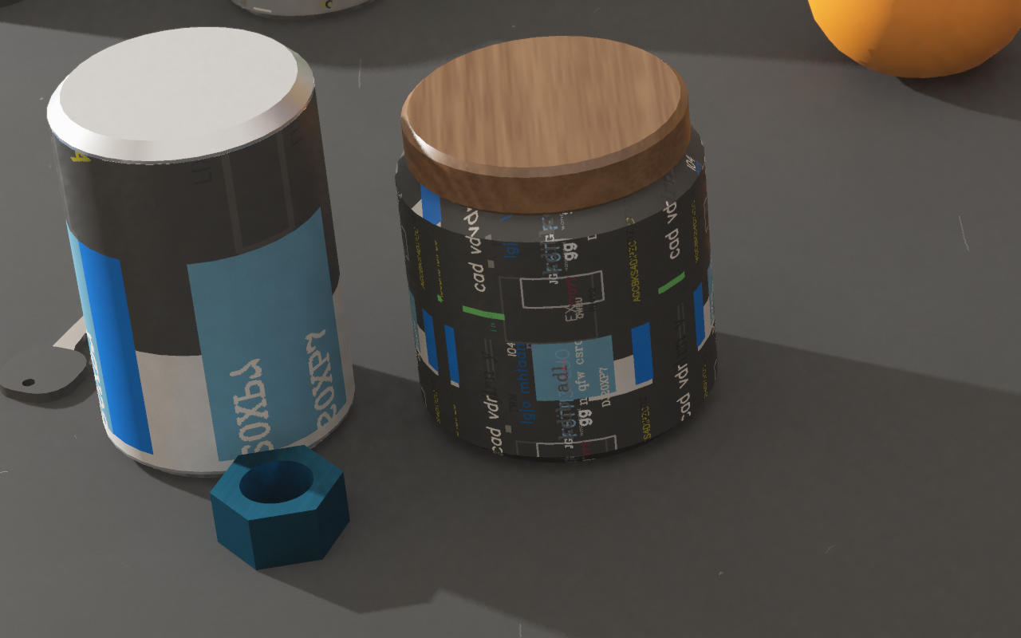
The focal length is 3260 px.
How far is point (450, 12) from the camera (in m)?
1.164
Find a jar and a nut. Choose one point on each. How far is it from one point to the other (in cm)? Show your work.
Jar: at (557, 248), depth ≈ 87.4 cm
Nut: at (280, 507), depth ≈ 88.2 cm
Difference in the image plane ≈ 10.3 cm
Depth difference = 88.2 − 87.4 = 0.8 cm
Straight-line distance = √(difference in the image plane² + depth difference²) = √(10.3² + 0.8²) = 10.3 cm
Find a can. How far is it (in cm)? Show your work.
Location: (203, 246)
Edge pixels: (168, 30), (245, 453)
Span in the image = √((245 − 168)² + (453 − 30)²) = 430 px
Actual span ≈ 12.2 cm
Depth = focal length × actual span / span in the image = 3260 × 12.2 / 430 = 92.5 cm
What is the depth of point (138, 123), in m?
0.878
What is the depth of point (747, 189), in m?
1.039
